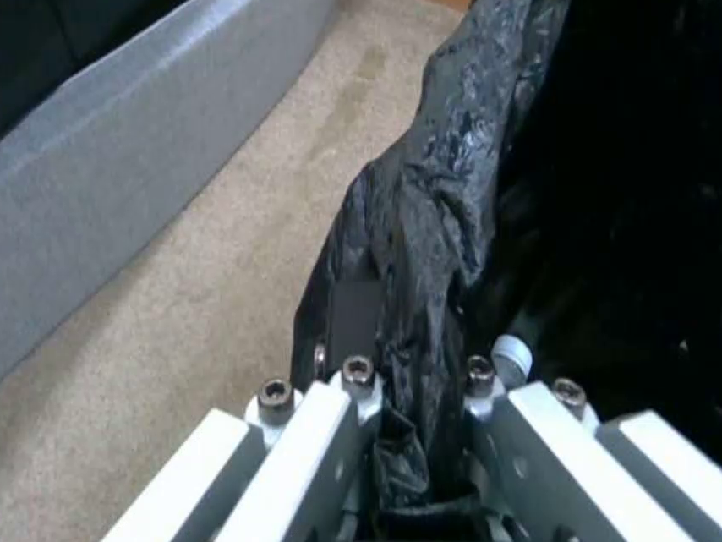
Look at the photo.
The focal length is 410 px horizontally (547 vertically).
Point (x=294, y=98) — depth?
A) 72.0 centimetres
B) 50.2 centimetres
A
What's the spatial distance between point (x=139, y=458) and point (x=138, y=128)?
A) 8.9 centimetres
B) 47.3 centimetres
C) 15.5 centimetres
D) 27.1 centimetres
D
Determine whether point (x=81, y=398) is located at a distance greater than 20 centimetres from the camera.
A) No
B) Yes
B
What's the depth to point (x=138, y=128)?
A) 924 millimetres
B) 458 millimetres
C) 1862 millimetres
B
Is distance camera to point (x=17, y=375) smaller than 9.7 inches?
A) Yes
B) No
B
